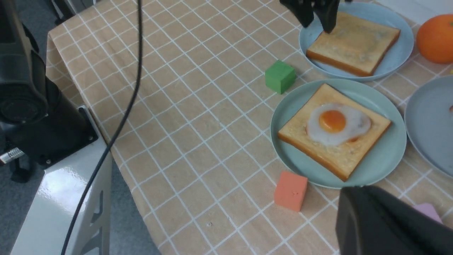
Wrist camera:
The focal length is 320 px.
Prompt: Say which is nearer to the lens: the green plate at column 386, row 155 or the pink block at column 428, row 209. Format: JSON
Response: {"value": "pink block"}

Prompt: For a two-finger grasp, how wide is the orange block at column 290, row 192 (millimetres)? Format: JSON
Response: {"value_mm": 36}

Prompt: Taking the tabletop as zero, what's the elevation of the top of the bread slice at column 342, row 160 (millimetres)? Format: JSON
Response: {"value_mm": 23}

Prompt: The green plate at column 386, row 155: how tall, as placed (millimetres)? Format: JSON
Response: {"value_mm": 18}

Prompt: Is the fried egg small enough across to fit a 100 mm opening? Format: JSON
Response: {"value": true}

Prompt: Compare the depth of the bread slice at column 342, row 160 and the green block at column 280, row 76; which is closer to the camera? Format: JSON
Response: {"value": "bread slice"}

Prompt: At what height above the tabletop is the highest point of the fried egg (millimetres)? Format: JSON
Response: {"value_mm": 31}

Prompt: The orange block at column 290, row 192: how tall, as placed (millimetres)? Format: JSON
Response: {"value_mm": 35}

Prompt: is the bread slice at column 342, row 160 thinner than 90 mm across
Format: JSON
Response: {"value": false}

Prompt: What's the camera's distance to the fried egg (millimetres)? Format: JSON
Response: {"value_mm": 463}

